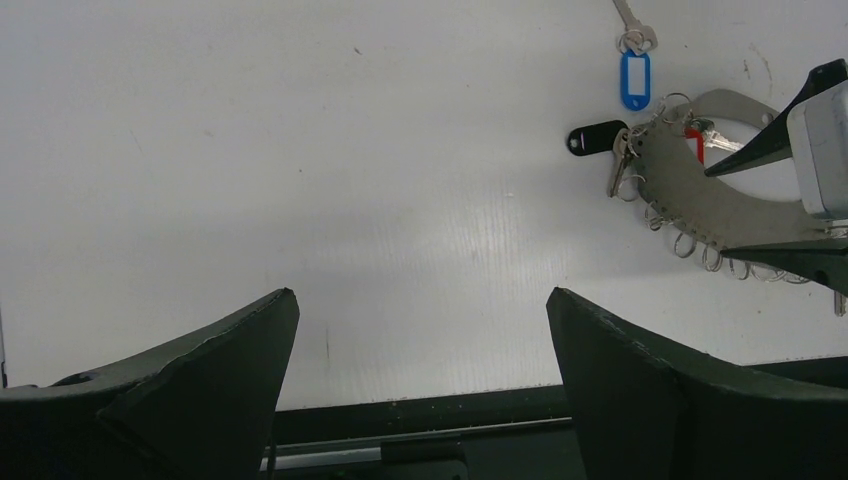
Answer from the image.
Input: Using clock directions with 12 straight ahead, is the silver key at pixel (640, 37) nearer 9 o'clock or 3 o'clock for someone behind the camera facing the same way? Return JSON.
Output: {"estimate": "3 o'clock"}
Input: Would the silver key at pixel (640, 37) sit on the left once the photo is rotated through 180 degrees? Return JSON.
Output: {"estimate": "yes"}
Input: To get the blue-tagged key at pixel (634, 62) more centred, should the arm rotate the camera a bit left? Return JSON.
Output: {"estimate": "no"}
